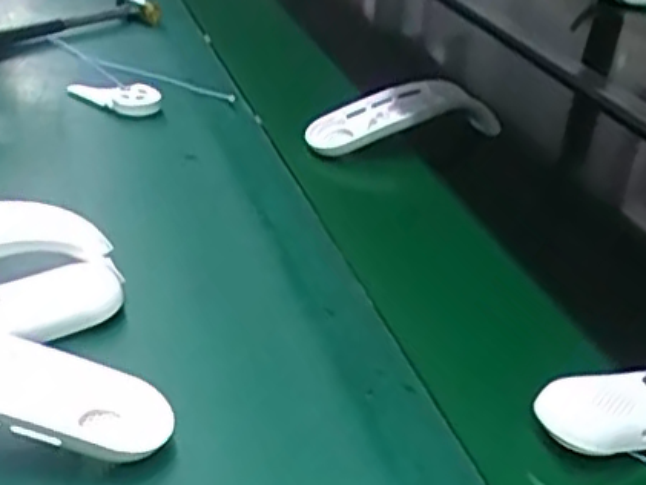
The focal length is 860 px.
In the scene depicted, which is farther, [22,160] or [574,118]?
[574,118]

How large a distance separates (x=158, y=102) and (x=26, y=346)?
411mm

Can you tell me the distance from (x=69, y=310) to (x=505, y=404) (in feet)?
0.864

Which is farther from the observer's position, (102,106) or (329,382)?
(102,106)

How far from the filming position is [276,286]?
59.0 centimetres

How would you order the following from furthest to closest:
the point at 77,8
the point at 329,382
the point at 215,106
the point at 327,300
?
the point at 77,8, the point at 215,106, the point at 327,300, the point at 329,382

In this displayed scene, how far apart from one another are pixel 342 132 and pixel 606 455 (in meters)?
0.436

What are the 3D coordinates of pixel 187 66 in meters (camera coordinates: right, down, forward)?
(-0.150, -0.195, 0.959)

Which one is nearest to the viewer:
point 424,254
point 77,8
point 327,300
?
point 327,300

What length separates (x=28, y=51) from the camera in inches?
34.54

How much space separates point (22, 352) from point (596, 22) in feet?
5.606

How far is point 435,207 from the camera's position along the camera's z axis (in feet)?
2.347

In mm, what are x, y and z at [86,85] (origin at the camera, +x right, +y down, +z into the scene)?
(-226, -151, 830)

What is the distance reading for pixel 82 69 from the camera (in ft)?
2.778

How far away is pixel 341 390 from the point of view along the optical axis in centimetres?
48.5

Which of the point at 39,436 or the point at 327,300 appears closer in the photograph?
the point at 39,436

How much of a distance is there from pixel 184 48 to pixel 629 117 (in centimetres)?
51.2

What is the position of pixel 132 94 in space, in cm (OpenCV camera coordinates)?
(-17.6, -13.7, 80.1)

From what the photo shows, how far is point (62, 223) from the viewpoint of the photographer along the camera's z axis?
55.5cm

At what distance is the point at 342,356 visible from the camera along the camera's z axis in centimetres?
51.1

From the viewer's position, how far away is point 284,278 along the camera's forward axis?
23.35 inches

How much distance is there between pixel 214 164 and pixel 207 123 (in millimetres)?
79

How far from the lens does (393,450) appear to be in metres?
0.447
